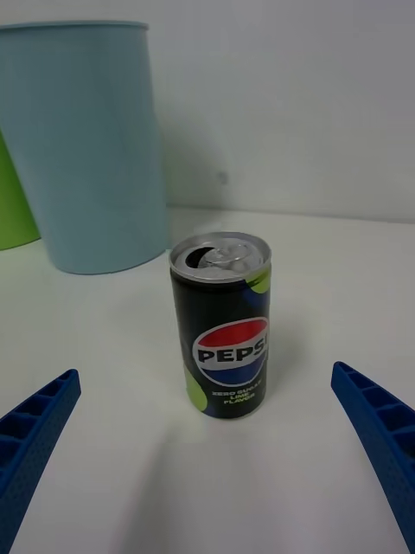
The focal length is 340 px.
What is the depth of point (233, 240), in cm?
18.8
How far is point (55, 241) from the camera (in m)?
0.357
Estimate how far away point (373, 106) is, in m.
0.380
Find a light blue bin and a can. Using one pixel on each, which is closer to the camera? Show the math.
Light blue bin: at (79, 125), depth ~ 29.3 cm
Can: at (220, 295), depth ~ 15.8 cm
Depths: 15.8 < 29.3
Answer: can
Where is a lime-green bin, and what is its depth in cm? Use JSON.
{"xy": [16, 220], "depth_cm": 43.5}
